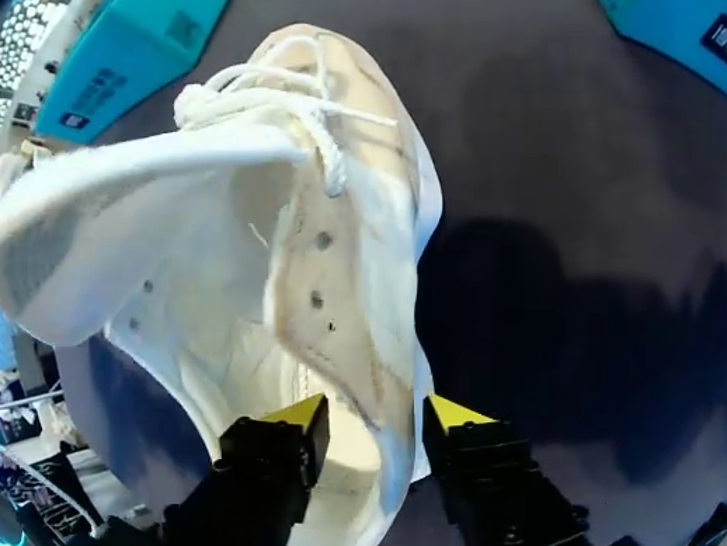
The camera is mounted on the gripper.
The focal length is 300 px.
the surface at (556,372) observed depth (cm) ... 13.5
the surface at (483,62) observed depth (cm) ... 14.6
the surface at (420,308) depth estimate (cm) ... 15.9
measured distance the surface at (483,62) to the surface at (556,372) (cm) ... 19.9
